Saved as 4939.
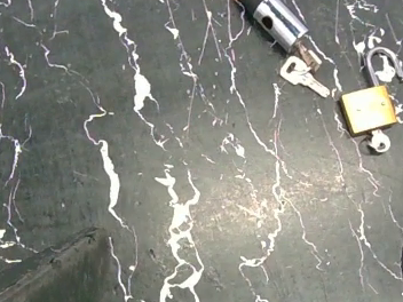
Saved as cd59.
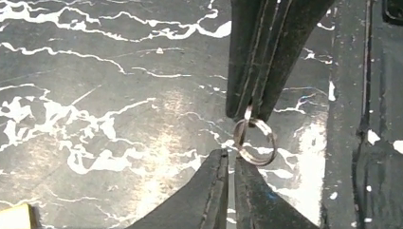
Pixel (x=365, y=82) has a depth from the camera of 38 centimetres.
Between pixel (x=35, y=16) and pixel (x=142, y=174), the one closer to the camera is pixel (x=142, y=174).
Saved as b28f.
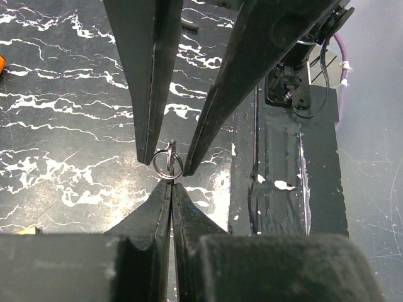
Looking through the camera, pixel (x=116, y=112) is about 39 centimetres away.
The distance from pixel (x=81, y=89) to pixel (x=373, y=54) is 51 centimetres.
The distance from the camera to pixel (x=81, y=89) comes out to 40 centimetres.
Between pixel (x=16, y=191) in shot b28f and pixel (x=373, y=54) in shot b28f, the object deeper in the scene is pixel (x=373, y=54) in shot b28f.
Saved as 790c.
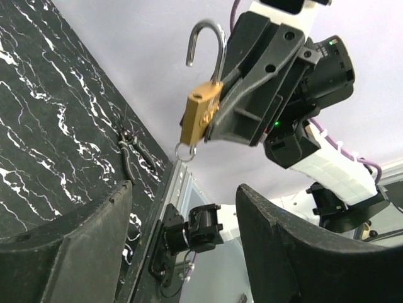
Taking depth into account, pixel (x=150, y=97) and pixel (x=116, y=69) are 11 centimetres apart.
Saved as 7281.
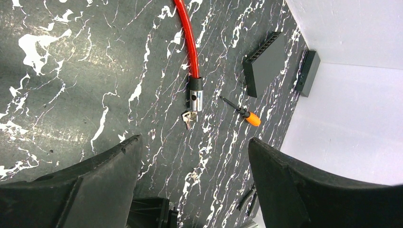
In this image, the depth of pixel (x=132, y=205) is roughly 32 centimetres.
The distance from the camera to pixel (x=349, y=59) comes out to 75 centimetres.
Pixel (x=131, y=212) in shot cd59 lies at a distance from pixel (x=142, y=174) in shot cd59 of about 3 centimetres.
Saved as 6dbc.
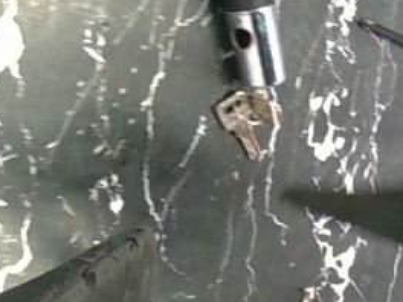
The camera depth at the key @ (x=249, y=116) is 35 centimetres.
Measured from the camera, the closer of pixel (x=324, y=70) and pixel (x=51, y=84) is pixel (x=51, y=84).
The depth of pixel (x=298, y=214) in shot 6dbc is 39 centimetres.
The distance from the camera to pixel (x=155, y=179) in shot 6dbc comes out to 33 centimetres.
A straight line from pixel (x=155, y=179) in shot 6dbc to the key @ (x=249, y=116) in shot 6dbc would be 6 centimetres long.
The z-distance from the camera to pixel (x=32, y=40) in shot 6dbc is 28 centimetres.
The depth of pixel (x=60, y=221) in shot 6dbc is 30 centimetres.
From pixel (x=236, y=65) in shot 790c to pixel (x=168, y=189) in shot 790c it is 56 centimetres.
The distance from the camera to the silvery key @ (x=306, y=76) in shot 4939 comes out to 38 centimetres.
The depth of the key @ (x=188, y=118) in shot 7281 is 39 centimetres.
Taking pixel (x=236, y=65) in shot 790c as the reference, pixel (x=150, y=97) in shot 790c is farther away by 53 centimetres.
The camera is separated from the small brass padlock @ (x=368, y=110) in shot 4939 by 36 centimetres.
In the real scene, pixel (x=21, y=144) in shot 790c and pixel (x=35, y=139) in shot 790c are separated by 3 centimetres, point to point.
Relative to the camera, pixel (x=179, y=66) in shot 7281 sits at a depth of 34 centimetres.
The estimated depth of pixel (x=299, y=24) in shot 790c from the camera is 23 centimetres.
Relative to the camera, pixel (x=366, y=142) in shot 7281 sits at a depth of 71 centimetres.
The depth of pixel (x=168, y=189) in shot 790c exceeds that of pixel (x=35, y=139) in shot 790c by 31 centimetres.
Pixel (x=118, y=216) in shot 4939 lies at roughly 35 centimetres from the camera.
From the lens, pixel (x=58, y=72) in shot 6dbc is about 29 centimetres away.
